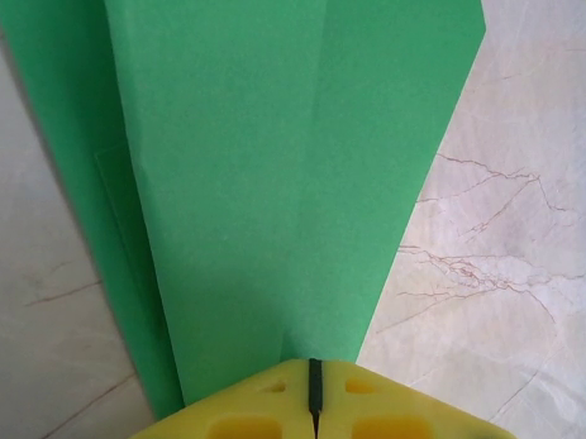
Q1. please estimate depth for point <284, 258>
No need to be exact.
A1. 0.09 m

Q2. What's the depth to point <143, 20>? No need to be exact.
A2. 0.07 m

Q3. So which is further, point <451, 12> or point <539, 399>?
A3. point <539, 399>

